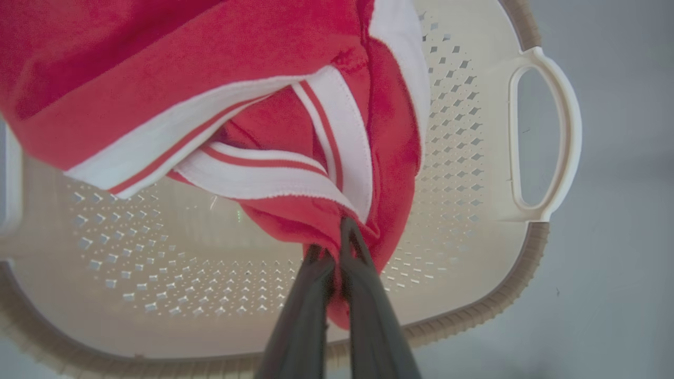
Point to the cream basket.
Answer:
(464,157)

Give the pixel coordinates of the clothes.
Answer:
(211, 63)

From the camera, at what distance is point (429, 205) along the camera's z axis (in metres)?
0.209
